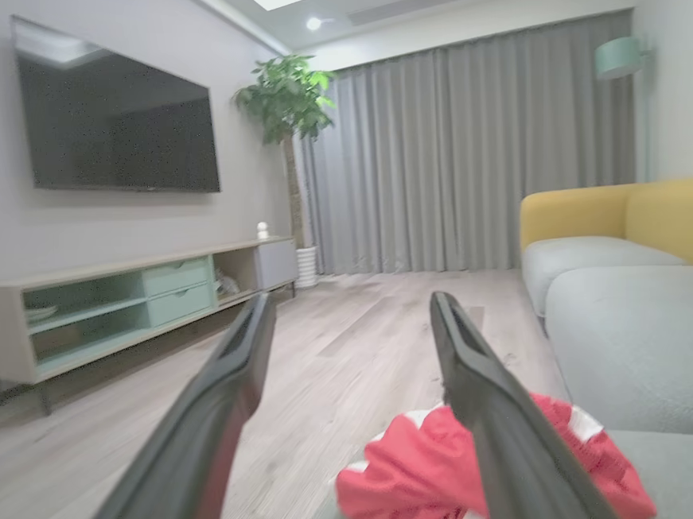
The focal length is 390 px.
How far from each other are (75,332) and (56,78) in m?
1.205

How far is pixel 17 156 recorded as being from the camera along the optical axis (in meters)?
1.728

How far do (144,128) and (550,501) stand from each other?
2.607 metres

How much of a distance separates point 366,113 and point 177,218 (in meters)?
2.274

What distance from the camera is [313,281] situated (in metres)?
3.609

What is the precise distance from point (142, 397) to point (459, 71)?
3630mm

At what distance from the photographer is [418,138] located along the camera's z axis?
382.7 centimetres

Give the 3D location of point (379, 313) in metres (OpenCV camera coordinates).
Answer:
(0.215, 0.353, 2.512)

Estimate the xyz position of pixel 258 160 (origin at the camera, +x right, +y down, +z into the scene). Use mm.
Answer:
(-773, -867, 3465)

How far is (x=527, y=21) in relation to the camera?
3.319 meters

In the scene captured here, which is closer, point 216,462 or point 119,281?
point 216,462

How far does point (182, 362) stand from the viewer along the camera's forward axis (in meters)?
1.934

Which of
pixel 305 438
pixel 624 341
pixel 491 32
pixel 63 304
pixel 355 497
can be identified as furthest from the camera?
pixel 491 32

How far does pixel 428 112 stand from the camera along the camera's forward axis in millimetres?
3767

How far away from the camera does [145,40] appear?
7.909 ft

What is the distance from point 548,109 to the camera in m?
3.401

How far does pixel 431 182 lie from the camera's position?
3.832 metres

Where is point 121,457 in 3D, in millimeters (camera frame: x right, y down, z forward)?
(-677, 597, 1129)

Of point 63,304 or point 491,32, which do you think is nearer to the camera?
point 63,304

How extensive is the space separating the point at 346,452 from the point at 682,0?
3158 millimetres

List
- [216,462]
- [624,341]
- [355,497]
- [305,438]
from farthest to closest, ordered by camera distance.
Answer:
[305,438] → [624,341] → [355,497] → [216,462]

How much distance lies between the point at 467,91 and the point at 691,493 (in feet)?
12.597
